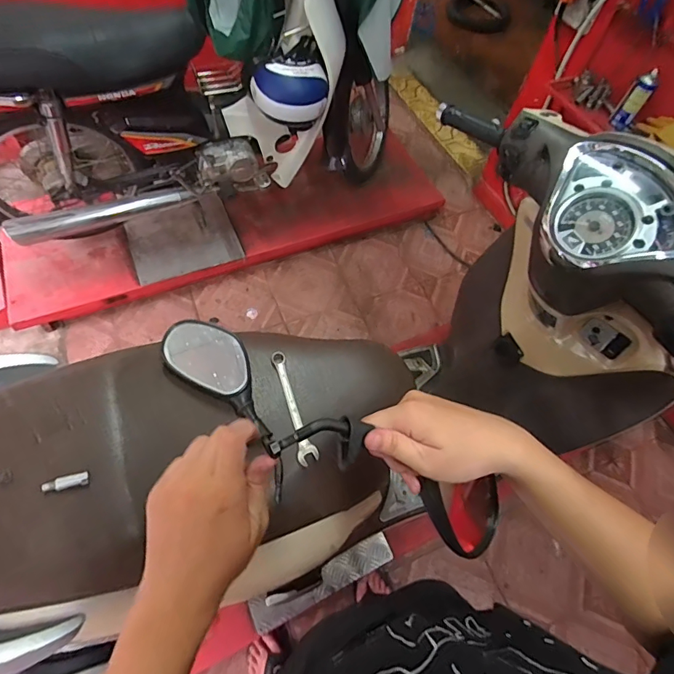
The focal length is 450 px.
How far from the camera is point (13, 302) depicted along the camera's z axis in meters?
1.581

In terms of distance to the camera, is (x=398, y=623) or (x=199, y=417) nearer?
(x=398, y=623)

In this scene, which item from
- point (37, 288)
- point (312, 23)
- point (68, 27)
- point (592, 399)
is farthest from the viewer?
point (37, 288)

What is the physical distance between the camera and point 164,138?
136.5cm

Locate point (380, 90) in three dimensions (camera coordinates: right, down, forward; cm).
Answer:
(18.8, -107.9, 187.1)

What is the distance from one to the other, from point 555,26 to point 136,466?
72.26 inches

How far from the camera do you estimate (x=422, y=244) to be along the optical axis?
2.012 metres

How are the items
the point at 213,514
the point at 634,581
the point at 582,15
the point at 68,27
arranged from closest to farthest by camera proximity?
the point at 213,514
the point at 634,581
the point at 68,27
the point at 582,15

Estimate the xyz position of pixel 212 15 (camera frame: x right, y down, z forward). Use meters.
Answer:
(-0.374, -0.975, 1.285)

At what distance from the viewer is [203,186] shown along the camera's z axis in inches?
62.61

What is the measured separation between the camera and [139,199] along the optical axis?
1517mm

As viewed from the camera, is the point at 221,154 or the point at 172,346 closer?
the point at 172,346

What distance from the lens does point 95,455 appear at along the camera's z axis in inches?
23.01

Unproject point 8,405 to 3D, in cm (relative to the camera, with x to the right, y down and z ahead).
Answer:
(-40.2, 8.0, 57.1)

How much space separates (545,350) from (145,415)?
0.681 m

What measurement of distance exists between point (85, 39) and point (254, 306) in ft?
3.221

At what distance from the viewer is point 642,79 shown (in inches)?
50.41

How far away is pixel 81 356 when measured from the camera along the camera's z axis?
1.594 metres

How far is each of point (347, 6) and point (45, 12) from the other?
2.653ft

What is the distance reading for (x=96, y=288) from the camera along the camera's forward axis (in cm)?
163.0

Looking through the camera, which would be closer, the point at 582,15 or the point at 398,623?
the point at 398,623

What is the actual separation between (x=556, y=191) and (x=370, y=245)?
1.361 meters

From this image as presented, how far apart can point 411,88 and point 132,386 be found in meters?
2.562
